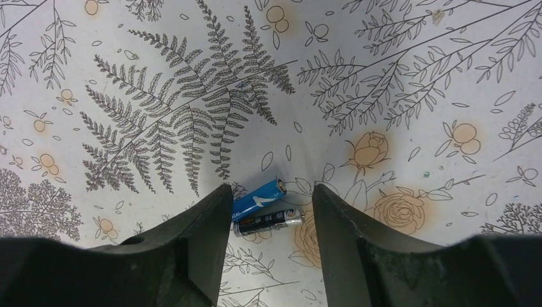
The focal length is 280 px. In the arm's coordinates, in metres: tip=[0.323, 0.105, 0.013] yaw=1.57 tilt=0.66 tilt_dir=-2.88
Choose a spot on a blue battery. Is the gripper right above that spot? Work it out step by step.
Blue battery: pixel (258, 198)
Going straight down, the gripper lands at: (273, 188)
Offset right in the picture ≈ -0.009 m
Offset up in the picture ≈ -0.007 m
Picture right, in the arm's axes = (cos(yaw), sin(yaw)) = (cos(1.57), sin(1.57)) = (0.001, 1.000)
Picture up, in the arm's axes = (-sin(yaw), cos(yaw)) = (-1.000, 0.001)
Move = offset right × picture right + offset up × picture up = -0.009 × (0.001, 1.000) + (-0.007) × (-1.000, 0.001) = (0.007, -0.009) m
Goal = tip + move = (0.323, 0.105) + (0.007, -0.009) = (0.330, 0.096) m
Length of the move = √(0.007² + (-0.009)²) = 0.011 m
Lined up (within 0.02 m)? 0.011 < 0.02, so yes
